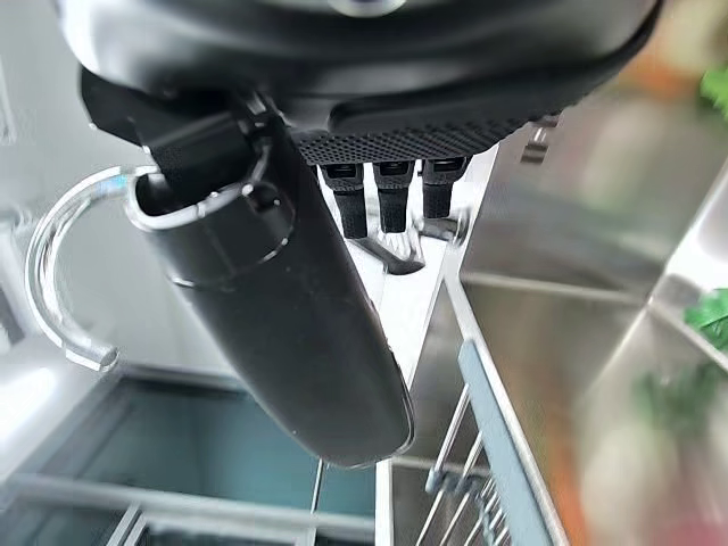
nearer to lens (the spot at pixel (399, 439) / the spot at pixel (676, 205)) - The spot at pixel (399, 439)
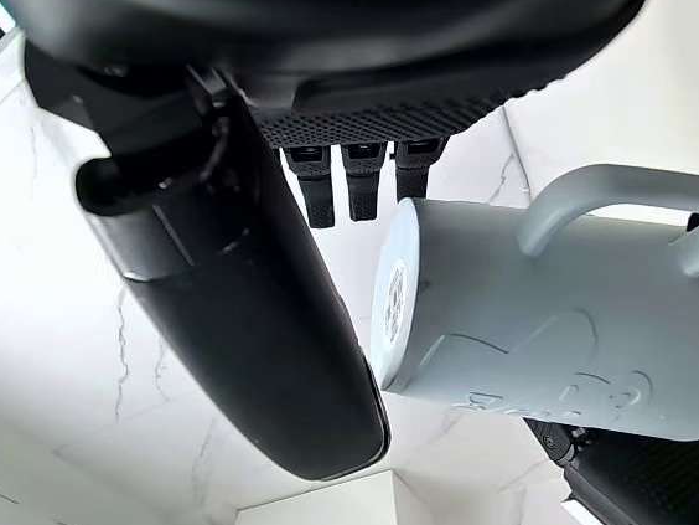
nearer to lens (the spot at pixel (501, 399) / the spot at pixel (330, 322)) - The spot at pixel (330, 322)
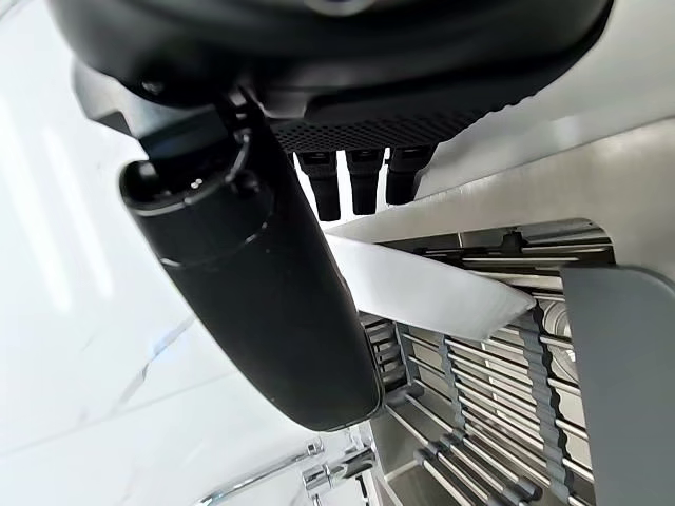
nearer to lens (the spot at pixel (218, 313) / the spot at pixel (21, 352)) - The spot at pixel (218, 313)
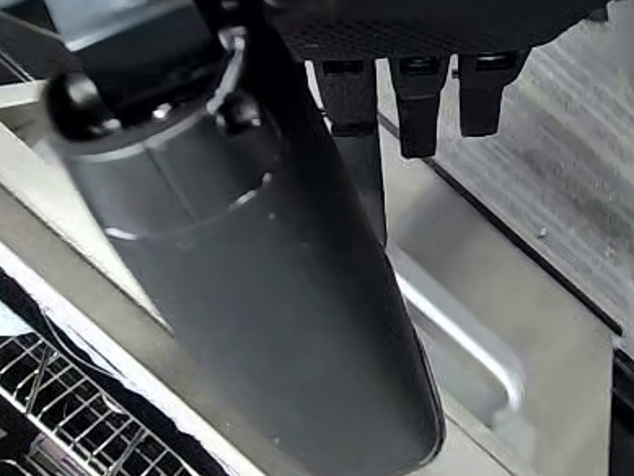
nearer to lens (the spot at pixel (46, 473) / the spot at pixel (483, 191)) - The spot at pixel (46, 473)
